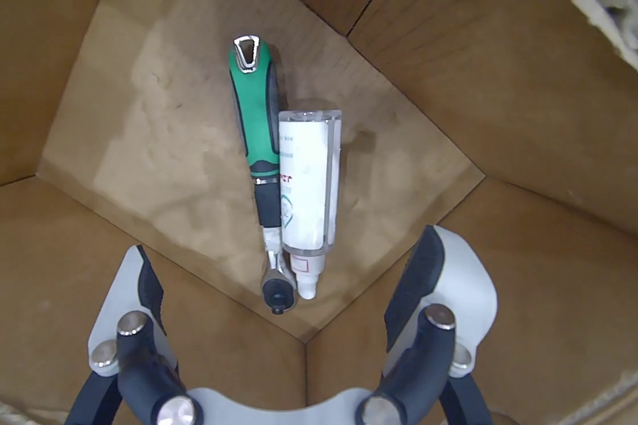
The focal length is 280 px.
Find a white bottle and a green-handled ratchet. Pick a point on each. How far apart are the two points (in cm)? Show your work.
White bottle: pixel (309, 135), depth: about 15.9 cm
Green-handled ratchet: pixel (253, 77), depth: about 15.9 cm
Gap across the image: about 4.8 cm
Depth gap = 15.9 - 15.9 = 0.0 cm
Distance = sqrt(gap across the image^2 + depth gap^2) = sqrt(4.8^2 + 0.0^2) = 4.8 cm
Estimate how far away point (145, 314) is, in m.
0.082
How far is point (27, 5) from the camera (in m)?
0.123
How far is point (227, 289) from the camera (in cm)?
24.9
